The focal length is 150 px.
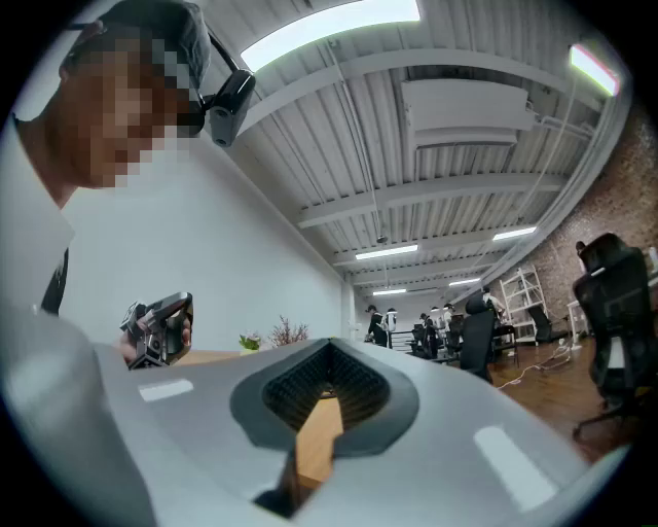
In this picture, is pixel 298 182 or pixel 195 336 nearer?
pixel 195 336

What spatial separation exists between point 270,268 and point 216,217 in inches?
36.77

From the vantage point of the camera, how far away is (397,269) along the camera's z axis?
4764 mm

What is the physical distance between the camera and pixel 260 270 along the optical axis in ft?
6.019

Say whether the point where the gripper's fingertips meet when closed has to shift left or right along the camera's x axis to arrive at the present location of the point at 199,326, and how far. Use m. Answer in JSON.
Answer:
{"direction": "left", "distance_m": 1.107}

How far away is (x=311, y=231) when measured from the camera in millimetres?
3062

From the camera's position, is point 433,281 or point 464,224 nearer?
point 464,224

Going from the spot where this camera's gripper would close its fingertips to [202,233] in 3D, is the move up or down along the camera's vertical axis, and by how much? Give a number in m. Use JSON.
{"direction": "up", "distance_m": 0.318}

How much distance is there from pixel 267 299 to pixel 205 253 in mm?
949

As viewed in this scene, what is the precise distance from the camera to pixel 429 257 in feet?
13.606

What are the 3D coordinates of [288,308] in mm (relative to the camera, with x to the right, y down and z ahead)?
(-648, 694, 2244)

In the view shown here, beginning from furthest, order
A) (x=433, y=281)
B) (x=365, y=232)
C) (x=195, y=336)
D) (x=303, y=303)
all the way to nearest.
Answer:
(x=433, y=281), (x=365, y=232), (x=303, y=303), (x=195, y=336)

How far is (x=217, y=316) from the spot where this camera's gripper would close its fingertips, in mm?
1585

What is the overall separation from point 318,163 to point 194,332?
2.323m

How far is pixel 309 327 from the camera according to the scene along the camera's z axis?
2716 millimetres

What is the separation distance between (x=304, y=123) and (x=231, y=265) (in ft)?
5.769

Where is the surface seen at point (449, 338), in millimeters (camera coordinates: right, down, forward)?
(2733, 1749, 2857)

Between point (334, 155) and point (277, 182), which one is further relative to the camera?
point (277, 182)

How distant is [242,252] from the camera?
62.50 inches

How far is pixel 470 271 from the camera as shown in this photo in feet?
14.773

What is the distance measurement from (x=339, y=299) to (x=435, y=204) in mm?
3415

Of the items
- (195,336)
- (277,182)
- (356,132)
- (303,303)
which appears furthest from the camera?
(303,303)

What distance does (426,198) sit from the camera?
1.937 meters

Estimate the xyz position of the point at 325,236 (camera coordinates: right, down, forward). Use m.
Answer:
(-0.131, -0.579, 3.399)

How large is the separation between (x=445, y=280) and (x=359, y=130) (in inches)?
222.68

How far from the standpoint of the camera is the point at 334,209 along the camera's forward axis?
2382 millimetres

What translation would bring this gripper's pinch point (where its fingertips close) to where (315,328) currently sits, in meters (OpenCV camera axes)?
(-0.312, 1.258, 2.800)
